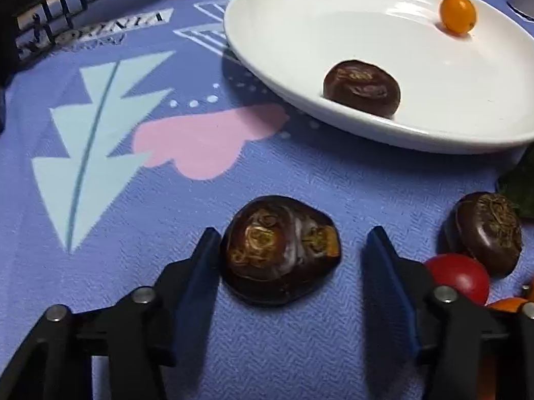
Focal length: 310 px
(1) Does a leftward nudge carry the red fruit located at (456,271) away from the centre or toward the centre of the image?
A. away from the centre
B. toward the centre
Solution: B
(2) Which side of the image, left or right, is farther from the red fruit located at (456,271)?
A. left
B. right
Solution: A
